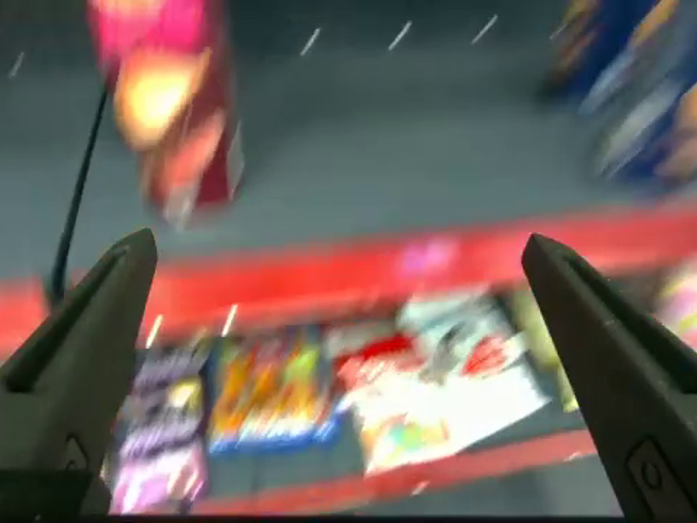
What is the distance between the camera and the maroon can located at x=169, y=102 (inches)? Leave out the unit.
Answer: 9.5
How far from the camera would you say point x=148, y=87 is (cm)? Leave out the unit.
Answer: 23.6
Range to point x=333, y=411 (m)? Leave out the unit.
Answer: 0.620
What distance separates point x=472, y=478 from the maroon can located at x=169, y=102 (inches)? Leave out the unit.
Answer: 23.6
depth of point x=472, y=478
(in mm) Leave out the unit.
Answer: 637
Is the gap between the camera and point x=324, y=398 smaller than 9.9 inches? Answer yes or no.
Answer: no
